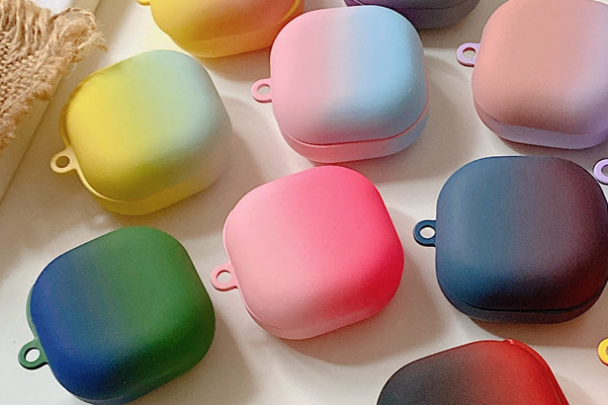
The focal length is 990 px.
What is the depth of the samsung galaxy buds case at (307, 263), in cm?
31.3
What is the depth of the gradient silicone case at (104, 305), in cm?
31.0
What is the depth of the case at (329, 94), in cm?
33.8
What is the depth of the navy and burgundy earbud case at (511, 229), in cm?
31.0
